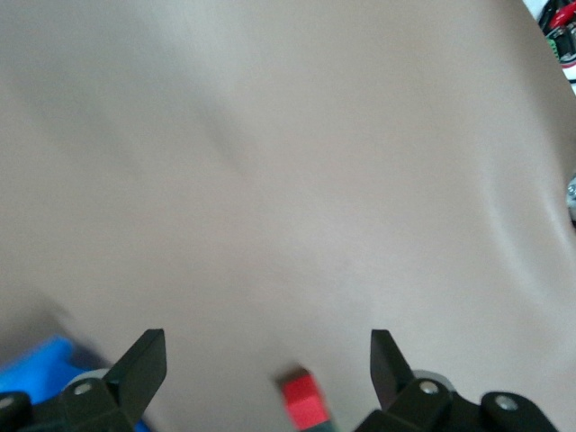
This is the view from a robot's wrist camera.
In camera coordinates, the red cube @ (301, 401) has a depth of 357 mm.
In camera coordinates, pixel (157, 148) has a depth of 328 mm.
In camera coordinates, pixel (250, 95) has a depth of 325 mm.
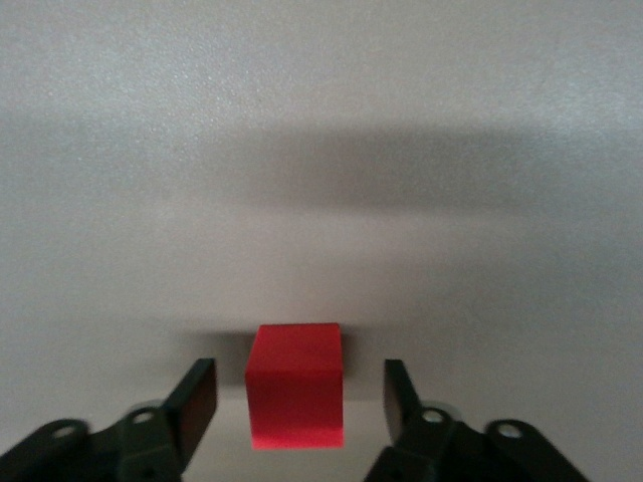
In camera coordinates, the red cube @ (297, 397) has a depth of 136 mm.
In camera coordinates, pixel (285, 322) has a depth of 160 mm.
In camera coordinates, pixel (176, 37) has a depth of 131 mm.
